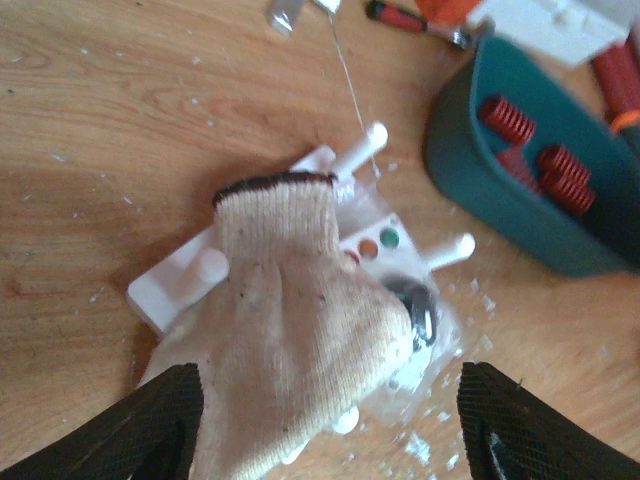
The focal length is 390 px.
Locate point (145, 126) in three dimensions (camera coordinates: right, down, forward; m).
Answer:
(-0.106, -0.069, 0.226)

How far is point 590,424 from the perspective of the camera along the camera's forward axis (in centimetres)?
34.3

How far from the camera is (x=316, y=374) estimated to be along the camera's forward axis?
5.82 inches

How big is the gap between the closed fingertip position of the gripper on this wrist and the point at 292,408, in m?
0.06

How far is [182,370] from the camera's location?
0.09 meters

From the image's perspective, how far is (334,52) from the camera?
0.33 meters

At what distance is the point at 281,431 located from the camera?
141 mm

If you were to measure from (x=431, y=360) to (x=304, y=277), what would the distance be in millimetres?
89

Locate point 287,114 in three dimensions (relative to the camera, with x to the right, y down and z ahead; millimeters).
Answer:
(-28, -94, 281)

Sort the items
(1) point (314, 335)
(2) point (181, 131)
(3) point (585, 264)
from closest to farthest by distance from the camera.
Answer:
(1) point (314, 335)
(2) point (181, 131)
(3) point (585, 264)

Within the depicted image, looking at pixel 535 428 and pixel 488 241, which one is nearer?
pixel 535 428

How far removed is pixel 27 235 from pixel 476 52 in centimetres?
33.2

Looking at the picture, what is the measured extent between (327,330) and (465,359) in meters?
0.18

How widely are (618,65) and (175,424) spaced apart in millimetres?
743

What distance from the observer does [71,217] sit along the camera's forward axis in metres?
0.19

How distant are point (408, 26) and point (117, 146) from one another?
0.974 feet

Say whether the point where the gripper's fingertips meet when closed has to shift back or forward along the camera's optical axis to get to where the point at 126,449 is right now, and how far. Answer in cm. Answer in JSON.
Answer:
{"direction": "back", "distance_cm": 3.3}

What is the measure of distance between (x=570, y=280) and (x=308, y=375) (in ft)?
1.17

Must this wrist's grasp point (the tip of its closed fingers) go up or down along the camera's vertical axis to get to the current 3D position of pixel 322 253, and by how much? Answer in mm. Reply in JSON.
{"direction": "up", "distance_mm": 30}

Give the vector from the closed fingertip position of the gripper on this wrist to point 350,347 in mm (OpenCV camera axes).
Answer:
(8, 6, 56)

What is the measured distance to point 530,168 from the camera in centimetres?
41.9

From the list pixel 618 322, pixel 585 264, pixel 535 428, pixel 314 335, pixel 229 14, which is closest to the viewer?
pixel 535 428

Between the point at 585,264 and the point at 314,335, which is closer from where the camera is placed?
the point at 314,335

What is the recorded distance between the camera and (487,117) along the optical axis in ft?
1.26

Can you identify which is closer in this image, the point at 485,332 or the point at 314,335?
the point at 314,335

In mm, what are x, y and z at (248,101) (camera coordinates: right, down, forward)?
(-54, -99, 268)

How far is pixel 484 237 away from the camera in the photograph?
34.9 cm
